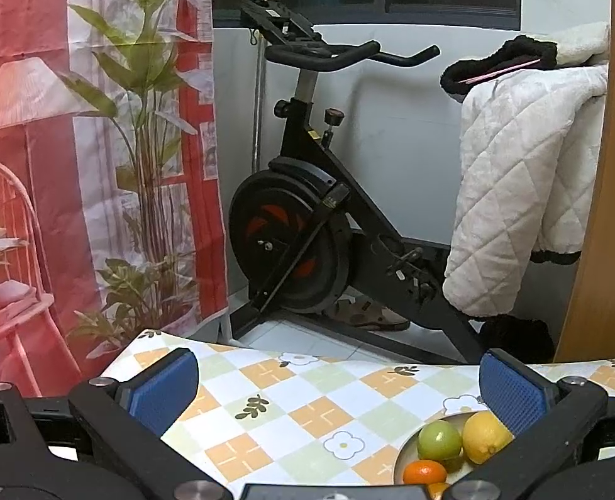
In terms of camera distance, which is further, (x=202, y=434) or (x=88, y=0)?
(x=88, y=0)

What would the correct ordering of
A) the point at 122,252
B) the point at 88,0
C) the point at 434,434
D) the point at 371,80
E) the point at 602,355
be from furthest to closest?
the point at 371,80 → the point at 122,252 → the point at 88,0 → the point at 602,355 → the point at 434,434

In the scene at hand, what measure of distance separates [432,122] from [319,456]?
113.3 centimetres

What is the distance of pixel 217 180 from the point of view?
3.892 feet

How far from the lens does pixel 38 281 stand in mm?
843

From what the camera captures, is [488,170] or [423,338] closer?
[488,170]

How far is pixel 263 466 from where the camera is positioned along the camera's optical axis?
0.45 metres

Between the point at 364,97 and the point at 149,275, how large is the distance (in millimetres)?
877

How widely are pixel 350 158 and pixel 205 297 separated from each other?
0.68m

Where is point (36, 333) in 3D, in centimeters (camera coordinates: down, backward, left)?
(17.3, -85.5, 56.9)

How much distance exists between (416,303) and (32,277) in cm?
92.8

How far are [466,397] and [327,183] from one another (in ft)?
2.81

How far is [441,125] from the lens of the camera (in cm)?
133.9

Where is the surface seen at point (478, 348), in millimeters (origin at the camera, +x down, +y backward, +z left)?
(272, -1206, -463)

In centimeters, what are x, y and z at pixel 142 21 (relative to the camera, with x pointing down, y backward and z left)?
(-48.7, -88.0, 36.1)

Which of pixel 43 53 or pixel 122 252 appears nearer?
pixel 43 53

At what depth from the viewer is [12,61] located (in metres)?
0.68

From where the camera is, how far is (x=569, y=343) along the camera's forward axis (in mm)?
734

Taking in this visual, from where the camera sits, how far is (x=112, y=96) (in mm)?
882

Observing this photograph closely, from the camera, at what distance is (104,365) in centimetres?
101.4

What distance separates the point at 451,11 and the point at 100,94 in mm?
1078

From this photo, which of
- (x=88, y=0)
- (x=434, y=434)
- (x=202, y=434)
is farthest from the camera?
(x=88, y=0)

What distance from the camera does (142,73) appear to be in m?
0.93
